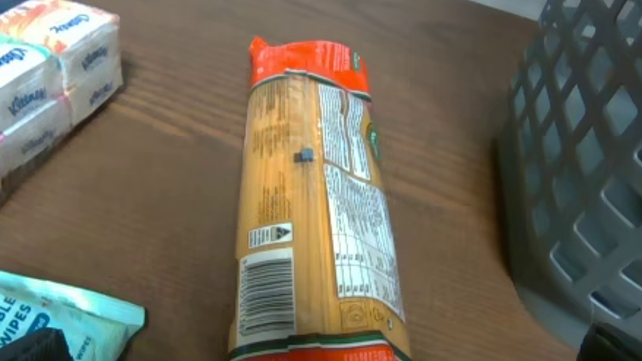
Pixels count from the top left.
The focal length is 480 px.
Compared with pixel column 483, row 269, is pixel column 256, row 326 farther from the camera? No
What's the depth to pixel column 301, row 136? 0.270 m
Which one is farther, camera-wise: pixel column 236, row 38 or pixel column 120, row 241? Pixel column 236, row 38
